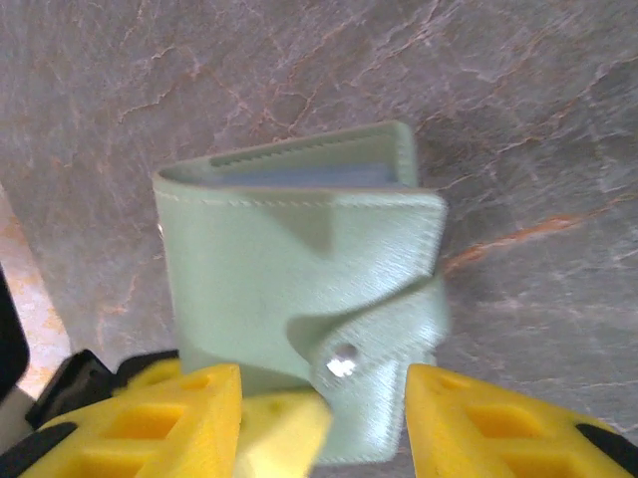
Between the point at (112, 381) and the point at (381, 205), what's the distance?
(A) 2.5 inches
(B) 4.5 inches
(B)
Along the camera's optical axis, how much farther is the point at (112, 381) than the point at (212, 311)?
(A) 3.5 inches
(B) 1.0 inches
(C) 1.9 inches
(B)
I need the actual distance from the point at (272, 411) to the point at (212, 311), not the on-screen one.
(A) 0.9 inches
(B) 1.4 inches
(B)
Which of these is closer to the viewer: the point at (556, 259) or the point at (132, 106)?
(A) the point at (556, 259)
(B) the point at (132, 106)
(A)
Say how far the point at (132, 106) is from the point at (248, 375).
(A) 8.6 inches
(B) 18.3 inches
(A)
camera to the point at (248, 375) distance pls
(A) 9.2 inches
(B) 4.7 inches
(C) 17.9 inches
(B)
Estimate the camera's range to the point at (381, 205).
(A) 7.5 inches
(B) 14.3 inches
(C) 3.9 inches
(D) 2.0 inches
(C)
